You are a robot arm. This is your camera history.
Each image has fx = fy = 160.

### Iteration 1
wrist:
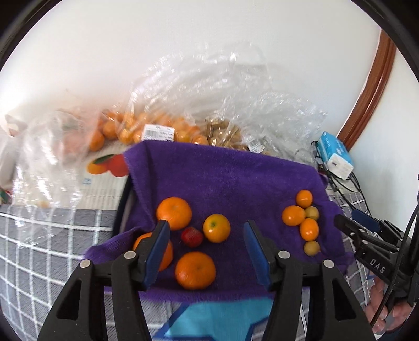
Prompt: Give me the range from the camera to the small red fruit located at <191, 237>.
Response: Around 16.9 cm.

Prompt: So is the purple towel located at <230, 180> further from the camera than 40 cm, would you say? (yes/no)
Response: no

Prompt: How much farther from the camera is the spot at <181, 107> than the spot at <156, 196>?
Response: About 6.3 cm.

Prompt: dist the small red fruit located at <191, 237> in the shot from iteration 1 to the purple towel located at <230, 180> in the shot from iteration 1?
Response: roughly 11.8 cm

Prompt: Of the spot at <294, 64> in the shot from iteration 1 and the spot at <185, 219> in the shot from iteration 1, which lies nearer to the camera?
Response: Looks like the spot at <185, 219> in the shot from iteration 1.


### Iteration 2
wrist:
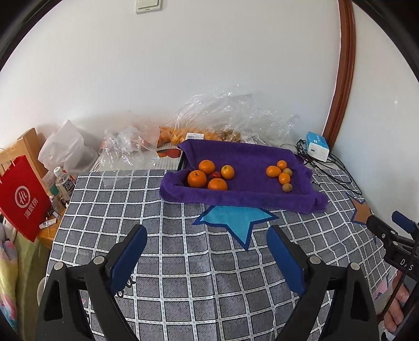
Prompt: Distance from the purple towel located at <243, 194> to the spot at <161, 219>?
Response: Looks like 16.7 cm.

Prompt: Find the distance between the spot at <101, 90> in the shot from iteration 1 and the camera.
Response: Close to 25.0 cm.

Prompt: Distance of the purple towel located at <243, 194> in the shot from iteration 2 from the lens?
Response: That's 31.2 cm.

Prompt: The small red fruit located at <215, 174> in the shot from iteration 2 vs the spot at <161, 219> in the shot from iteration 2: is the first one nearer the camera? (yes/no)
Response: no

